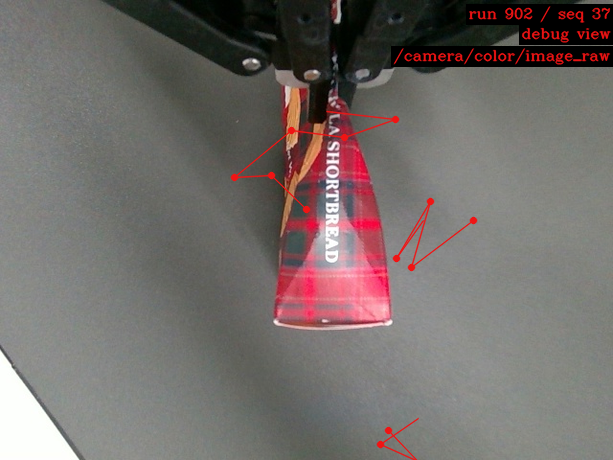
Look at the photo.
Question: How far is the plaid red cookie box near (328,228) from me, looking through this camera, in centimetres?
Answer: about 12.4cm

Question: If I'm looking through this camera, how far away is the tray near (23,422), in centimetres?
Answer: about 23.7cm

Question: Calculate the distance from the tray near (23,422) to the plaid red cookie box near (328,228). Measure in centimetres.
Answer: about 25.2cm

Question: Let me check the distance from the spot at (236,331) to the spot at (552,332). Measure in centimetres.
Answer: about 20.5cm

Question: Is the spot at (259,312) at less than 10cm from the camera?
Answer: no

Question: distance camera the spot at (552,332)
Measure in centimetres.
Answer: about 23.9cm

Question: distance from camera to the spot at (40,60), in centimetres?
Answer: about 25.5cm

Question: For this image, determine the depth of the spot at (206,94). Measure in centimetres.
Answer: about 25.3cm

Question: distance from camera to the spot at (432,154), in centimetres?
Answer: about 24.9cm

